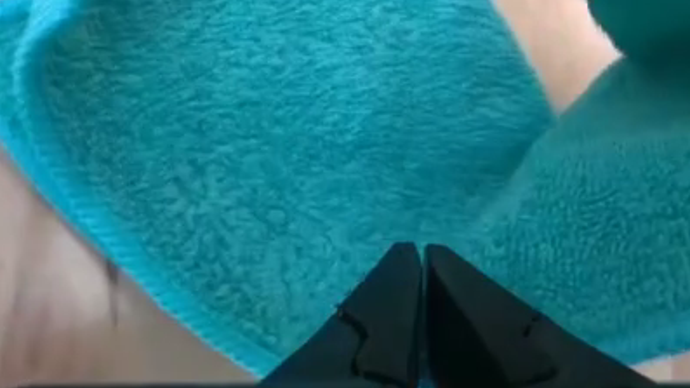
In this photo, of the spot at (226, 63) and the spot at (442, 263), the one closer to the camera is the spot at (442, 263).
The distance from the camera to the spot at (409, 96) exceeds that to the spot at (54, 378) by 4 centimetres.
Between the spot at (397, 244) and the spot at (310, 171), the one that lies farther from the camera is the spot at (310, 171).
Measured point to point, the spot at (614, 173) and the spot at (226, 63) are 9 centimetres apart.
In the real scene, the spot at (310, 171) and the spot at (397, 244) are separated by 4 centimetres, point to point.
